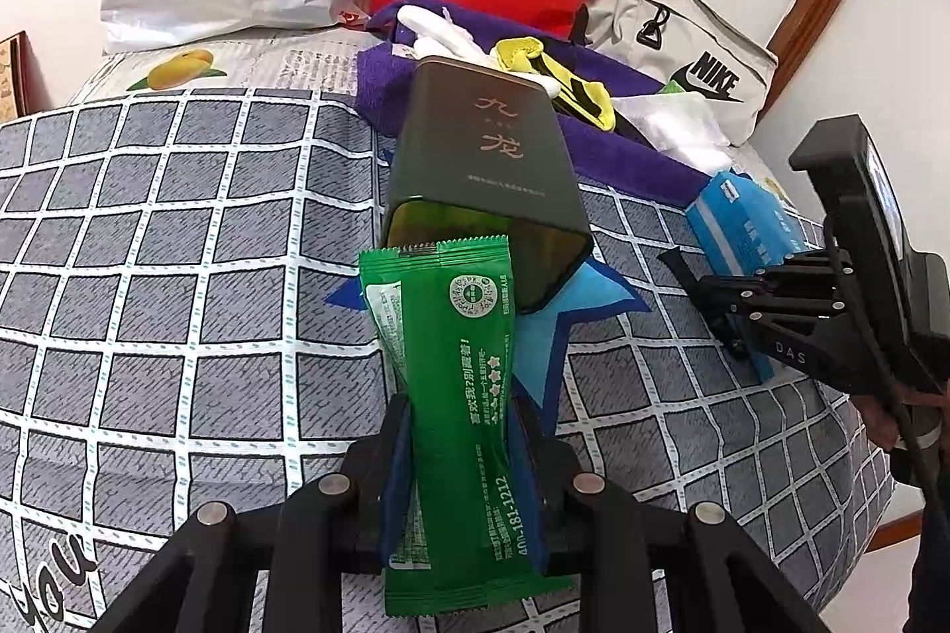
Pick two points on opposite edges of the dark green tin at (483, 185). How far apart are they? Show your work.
True size ≈ 7.7 cm
Edges: (392, 161), (585, 212)
Size in the image = √((585 - 392)² + (212 - 161)²) = 200 px
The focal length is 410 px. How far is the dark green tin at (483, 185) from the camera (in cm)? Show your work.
Distance from the camera = focal length · true size / size in the image = 410 · 7.7 / 200 = 15.8 cm
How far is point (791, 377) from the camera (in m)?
0.23
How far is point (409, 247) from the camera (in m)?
0.14
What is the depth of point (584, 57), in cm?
37.7
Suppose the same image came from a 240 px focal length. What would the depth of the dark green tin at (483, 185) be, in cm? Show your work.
Distance from the camera = focal length · true size / size in the image = 240 · 7.7 / 200 = 9.2 cm
